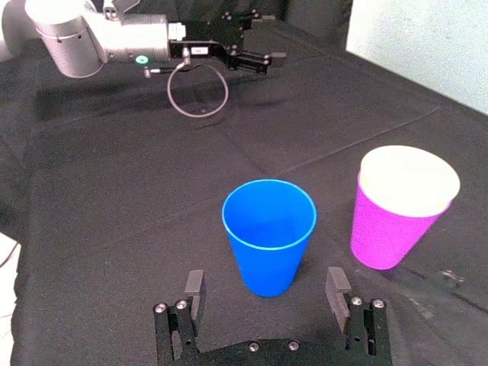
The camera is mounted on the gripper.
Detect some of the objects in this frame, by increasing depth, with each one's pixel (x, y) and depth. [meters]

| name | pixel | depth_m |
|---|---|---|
| purple cup | [402, 191] | 0.208 |
| blue plastic cup | [269, 224] | 0.253 |

